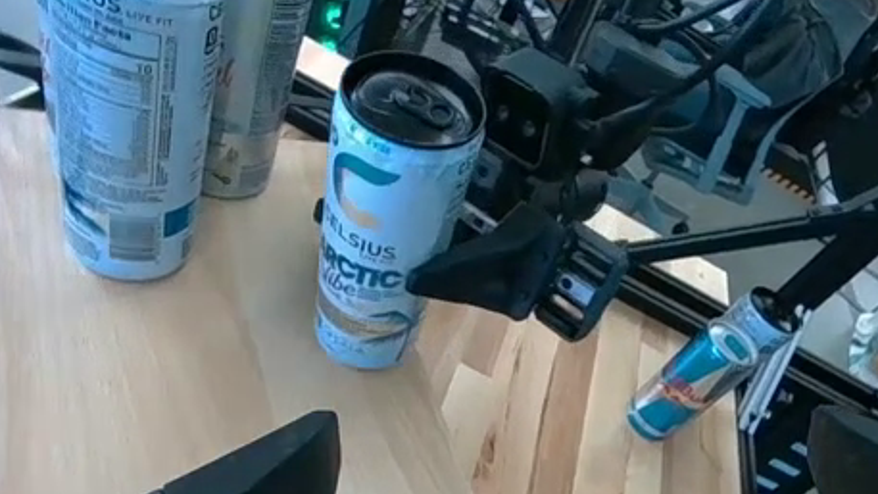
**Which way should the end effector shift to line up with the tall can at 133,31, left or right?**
I'd say left.

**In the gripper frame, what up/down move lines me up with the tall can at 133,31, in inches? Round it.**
It's 3 inches up.

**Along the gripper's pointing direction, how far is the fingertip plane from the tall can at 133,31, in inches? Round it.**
5 inches ahead.

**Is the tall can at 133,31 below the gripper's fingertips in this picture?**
No.

